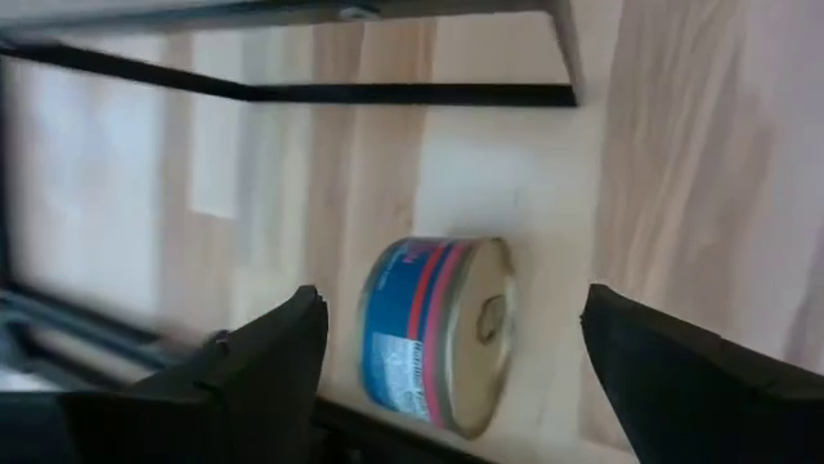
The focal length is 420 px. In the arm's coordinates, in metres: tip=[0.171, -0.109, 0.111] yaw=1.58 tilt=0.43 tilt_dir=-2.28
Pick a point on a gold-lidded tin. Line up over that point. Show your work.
Gold-lidded tin: pixel (435, 297)
Going straight down, the gripper lands at: (504, 263)
Offset right in the image ≈ -0.022 m
Offset up in the image ≈ -0.010 m
Image right, in the arm's axes = (cos(yaw), sin(yaw)) = (cos(1.58), sin(1.58)) = (-0.009, 1.000)
Image up, in the arm's axes = (-sin(yaw), cos(yaw)) = (-1.000, -0.009)
Move = offset right × image right + offset up × image up = -0.022 × (-0.009, 1.000) + (-0.010) × (-1.000, -0.009) = (0.010, -0.022) m
New position = tip + move = (0.171, -0.109) + (0.010, -0.022) = (0.181, -0.131) m
Length of the move = √(0.010² + (-0.022)²) = 0.024 m
Lined up before moving (within 0.02 m)? 0.024 ≥ 0.02, so no
